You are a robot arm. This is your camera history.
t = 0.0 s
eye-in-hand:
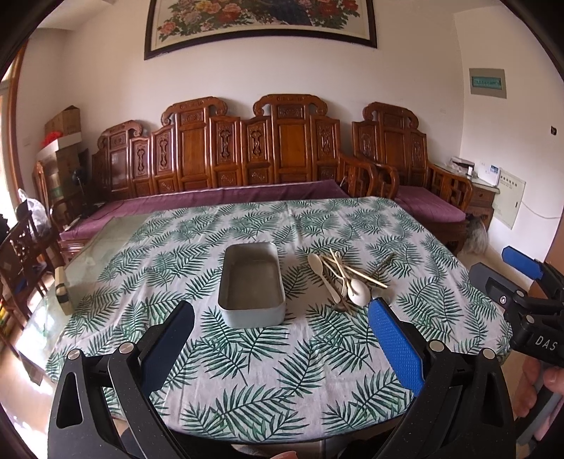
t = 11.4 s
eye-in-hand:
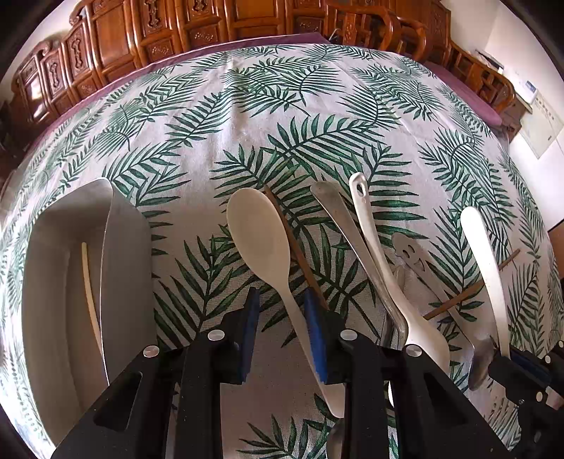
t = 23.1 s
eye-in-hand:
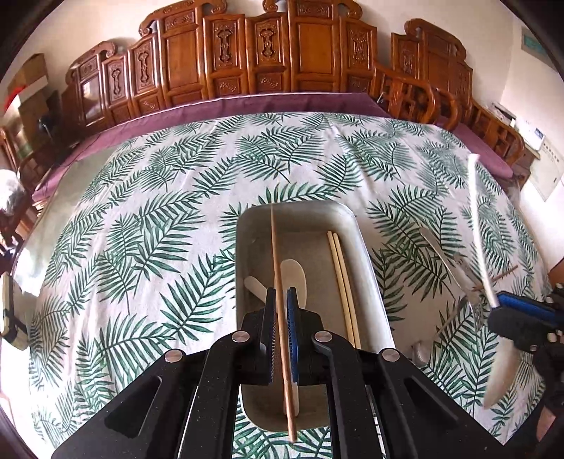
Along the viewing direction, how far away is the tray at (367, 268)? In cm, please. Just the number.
18.6
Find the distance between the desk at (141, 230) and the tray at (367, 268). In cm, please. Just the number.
30.0
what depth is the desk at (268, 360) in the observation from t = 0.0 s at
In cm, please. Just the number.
31.6
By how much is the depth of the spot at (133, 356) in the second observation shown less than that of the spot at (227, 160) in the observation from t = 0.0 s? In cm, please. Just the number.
131.2
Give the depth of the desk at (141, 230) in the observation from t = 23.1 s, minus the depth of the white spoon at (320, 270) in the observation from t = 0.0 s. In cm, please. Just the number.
-23.1
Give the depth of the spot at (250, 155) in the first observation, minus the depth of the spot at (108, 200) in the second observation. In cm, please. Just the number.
127.8
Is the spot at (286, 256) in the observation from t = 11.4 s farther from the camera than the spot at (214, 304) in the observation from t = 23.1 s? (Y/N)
N.
